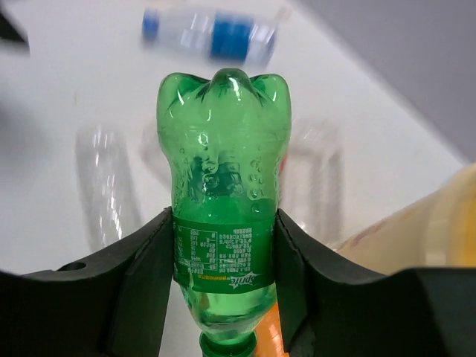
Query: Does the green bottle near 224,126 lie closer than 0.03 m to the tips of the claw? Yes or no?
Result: no
